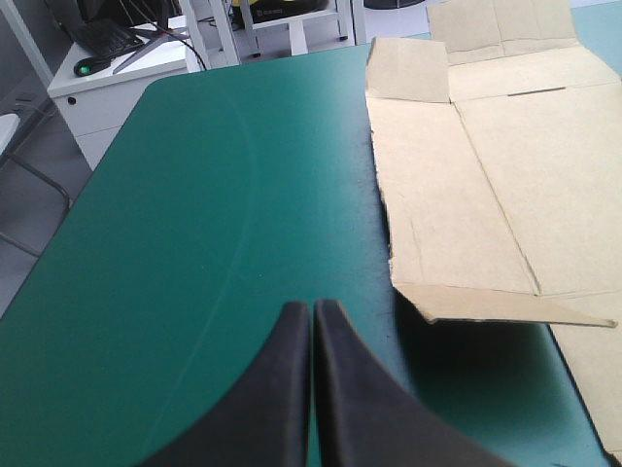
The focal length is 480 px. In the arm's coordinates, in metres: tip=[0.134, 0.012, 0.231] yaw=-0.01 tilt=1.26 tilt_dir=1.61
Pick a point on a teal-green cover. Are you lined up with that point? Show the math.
Teal-green cover: at (195, 215)
Where the gripper would land, going straight down: below the picture
Gap right in the picture ≈ -0.133 m
Gap up in the picture ≈ 0.284 m
Picture right, in the arm's axes = (cos(yaw), sin(yaw)) = (cos(-0.01), sin(-0.01)) = (1.000, -0.010)
Picture up, in the arm's axes = (-sin(yaw), cos(yaw)) = (0.010, 1.000)
Move = gap right · picture right + gap up · picture up = -0.133 · (1.000, -0.010) + 0.284 · (0.010, 1.000) = (-0.130, 0.285) m
Goal = tip + move = (0.134, 0.012) + (-0.130, 0.285) = (0.004, 0.297) m
Length of the move = √((-0.130)² + 0.285²) = 0.313 m
Lined up (within 0.02 m)? 0.313 ≥ 0.02, so no
